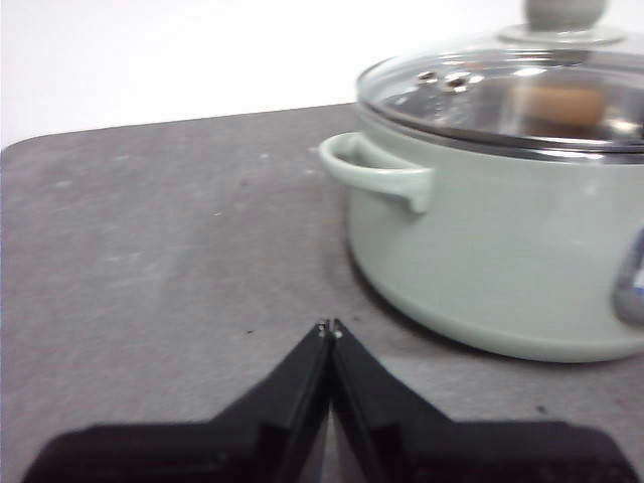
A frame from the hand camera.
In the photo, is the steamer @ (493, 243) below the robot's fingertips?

no

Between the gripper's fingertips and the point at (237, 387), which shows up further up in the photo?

the gripper's fingertips

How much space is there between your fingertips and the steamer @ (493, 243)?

12.2 cm

